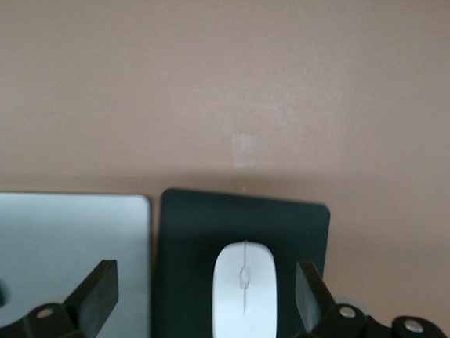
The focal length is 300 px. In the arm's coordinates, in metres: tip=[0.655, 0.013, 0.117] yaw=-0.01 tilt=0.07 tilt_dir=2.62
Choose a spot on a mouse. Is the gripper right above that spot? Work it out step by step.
Mouse: pixel (244, 286)
Where the gripper would land: (224, 210)
Offset right in the image: about 0.018 m
Offset up in the image: about -0.065 m
Image right, in the arm's axes = (cos(yaw), sin(yaw)) = (cos(-0.01), sin(-0.01)) = (1.000, -0.010)
Image up, in the arm's axes = (-sin(yaw), cos(yaw)) = (0.010, 1.000)
Move = offset right * image right + offset up * image up = 0.018 * (1.000, -0.010) + (-0.065) * (0.010, 1.000) = (0.017, -0.065) m
New position = tip + move = (0.655, 0.013) + (0.017, -0.065) = (0.672, -0.052) m
Distance to move = sqrt(0.017^2 + (-0.065)^2) = 0.067 m
Lined up (within 0.02 m)? 0.067 >= 0.02, so no
